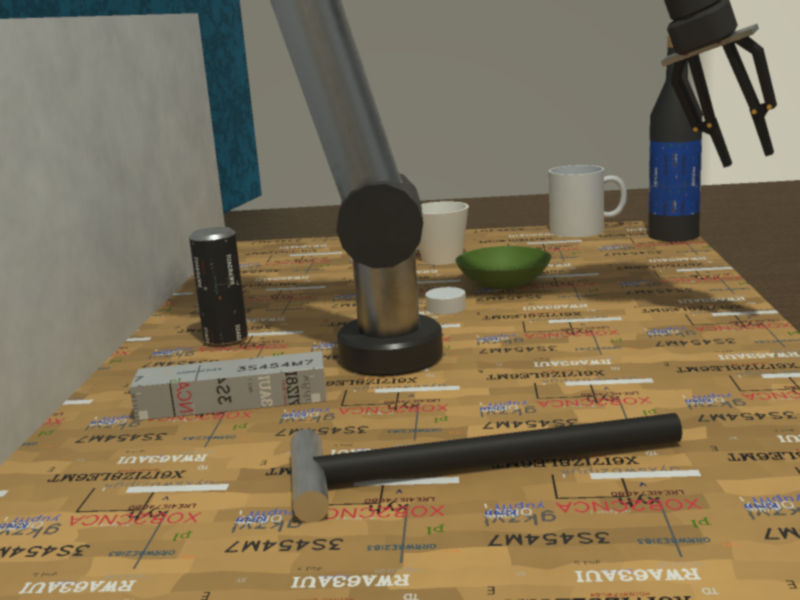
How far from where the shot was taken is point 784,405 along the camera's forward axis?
2.744 feet

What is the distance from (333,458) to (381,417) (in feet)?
0.44

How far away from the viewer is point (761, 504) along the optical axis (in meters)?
0.68

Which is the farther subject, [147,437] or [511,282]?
[511,282]

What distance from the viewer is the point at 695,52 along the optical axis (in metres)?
0.92

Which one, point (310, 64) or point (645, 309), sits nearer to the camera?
point (310, 64)

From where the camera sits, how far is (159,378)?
0.91 m

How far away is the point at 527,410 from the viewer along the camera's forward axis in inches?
33.99

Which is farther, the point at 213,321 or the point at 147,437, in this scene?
the point at 213,321

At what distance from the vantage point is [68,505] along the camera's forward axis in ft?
2.46

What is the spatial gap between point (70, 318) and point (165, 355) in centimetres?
12.8

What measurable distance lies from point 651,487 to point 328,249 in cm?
88.3

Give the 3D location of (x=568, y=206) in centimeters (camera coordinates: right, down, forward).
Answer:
(26.6, -14.8, 146.5)

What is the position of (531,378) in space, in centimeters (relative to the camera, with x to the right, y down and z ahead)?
(13.3, 7.9, 93.6)

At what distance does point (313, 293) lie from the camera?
1.27 metres

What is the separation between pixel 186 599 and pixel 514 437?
28.8 centimetres

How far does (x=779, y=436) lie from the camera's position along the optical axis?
30.70 inches

